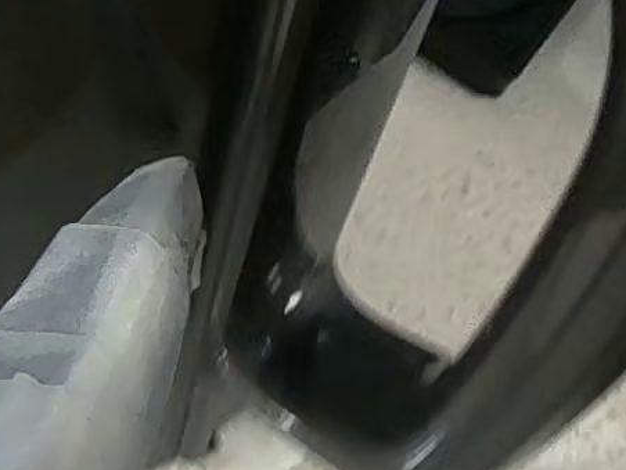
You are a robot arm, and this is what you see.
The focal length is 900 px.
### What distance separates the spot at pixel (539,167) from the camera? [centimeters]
35

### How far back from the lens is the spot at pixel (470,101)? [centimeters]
36

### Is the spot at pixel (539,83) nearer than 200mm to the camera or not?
no

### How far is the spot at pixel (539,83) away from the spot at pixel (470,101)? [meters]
0.04

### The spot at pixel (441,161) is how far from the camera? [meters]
0.34

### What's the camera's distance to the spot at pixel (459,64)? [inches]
14

